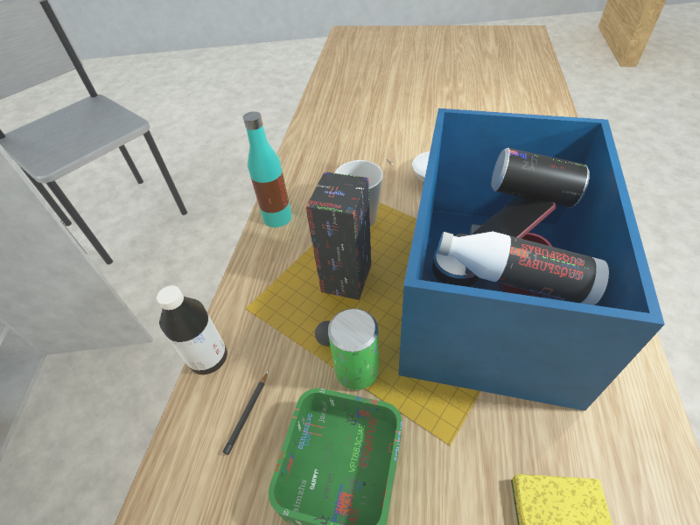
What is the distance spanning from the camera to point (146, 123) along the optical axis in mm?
1636

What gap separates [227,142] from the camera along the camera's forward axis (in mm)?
2345

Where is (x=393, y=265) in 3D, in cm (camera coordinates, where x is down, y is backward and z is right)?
(0.6, -78.1, 7.9)

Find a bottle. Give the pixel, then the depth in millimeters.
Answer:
[529,266], 523 millimeters

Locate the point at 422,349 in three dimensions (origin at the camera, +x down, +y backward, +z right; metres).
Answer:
(0.116, -0.567, 0.096)

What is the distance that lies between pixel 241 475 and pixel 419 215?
0.412 meters

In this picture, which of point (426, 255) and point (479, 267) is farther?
point (426, 255)

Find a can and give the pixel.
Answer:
[540, 178]

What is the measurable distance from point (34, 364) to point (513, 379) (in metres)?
1.605

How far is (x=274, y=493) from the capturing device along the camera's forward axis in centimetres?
50.2

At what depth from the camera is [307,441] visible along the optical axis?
583 millimetres

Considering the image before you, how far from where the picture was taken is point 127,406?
54.15 inches

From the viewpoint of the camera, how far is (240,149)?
7.525 feet

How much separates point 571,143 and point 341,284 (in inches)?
17.30

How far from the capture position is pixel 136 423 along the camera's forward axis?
4.382 feet

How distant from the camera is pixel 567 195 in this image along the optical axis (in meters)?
0.618

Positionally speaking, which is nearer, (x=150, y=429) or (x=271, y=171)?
(x=271, y=171)

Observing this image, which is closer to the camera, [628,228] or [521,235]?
[628,228]

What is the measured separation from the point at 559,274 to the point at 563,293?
28 mm
